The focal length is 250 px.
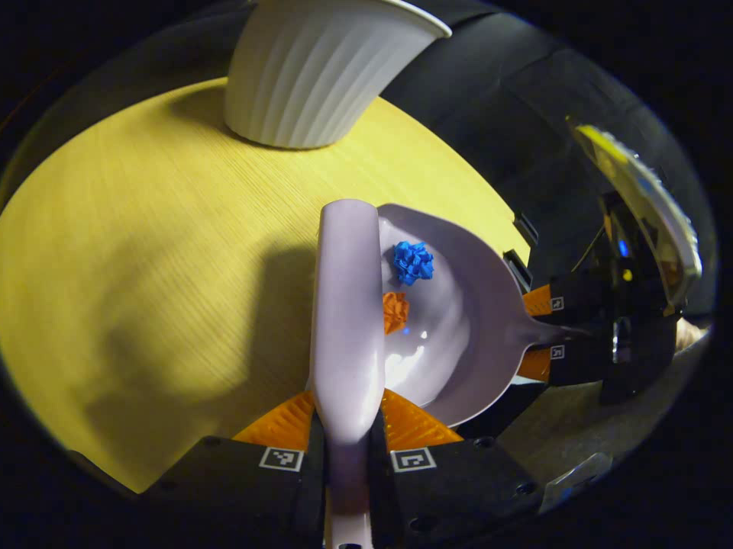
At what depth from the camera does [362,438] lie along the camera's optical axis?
0.090 metres

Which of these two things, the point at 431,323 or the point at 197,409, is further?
the point at 431,323

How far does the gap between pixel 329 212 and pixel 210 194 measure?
131mm

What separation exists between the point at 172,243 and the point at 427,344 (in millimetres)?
241

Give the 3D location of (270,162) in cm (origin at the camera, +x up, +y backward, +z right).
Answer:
(13.5, -21.8, -9.8)

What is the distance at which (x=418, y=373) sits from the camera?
0.197 metres

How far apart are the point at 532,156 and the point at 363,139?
0.658 metres

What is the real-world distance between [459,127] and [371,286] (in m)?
0.652

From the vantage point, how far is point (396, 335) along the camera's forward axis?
0.199 m

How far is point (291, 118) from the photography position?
0.597 feet

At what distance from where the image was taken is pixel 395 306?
0.632ft

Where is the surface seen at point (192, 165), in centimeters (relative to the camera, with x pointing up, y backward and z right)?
(12.7, -17.5, -17.1)

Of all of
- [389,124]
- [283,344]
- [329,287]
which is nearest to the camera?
[329,287]

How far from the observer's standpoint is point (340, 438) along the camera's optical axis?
89 millimetres

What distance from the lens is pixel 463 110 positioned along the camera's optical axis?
0.443 meters

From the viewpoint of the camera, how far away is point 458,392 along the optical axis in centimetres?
18.7

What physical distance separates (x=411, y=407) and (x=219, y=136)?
1.090ft

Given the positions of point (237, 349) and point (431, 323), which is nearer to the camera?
point (237, 349)

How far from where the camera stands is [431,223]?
0.211 metres

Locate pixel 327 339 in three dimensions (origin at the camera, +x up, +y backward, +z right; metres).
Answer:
(-0.034, -0.107, -0.017)

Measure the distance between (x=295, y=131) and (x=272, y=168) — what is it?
0.051 metres

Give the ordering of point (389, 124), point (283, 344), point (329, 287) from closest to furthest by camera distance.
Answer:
point (329, 287)
point (283, 344)
point (389, 124)

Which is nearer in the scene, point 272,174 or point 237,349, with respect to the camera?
point 237,349
